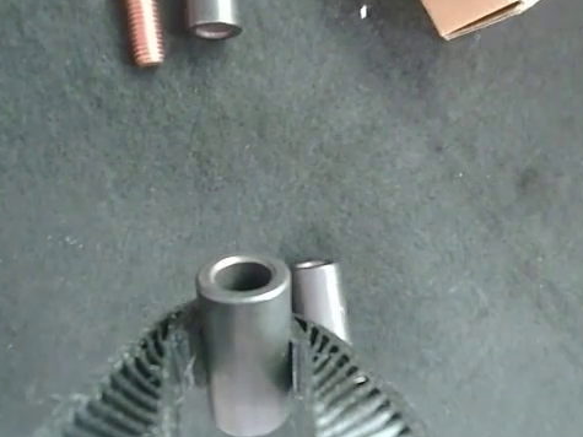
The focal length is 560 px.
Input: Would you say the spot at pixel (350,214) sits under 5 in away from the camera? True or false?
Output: False.
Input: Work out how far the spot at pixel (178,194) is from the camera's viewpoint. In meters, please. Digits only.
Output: 0.186
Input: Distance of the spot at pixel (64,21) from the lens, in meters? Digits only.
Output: 0.174
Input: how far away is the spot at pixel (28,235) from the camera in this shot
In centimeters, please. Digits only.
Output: 17.0
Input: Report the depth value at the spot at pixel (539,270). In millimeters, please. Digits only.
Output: 236
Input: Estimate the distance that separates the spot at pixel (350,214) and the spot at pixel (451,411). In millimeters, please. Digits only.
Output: 89
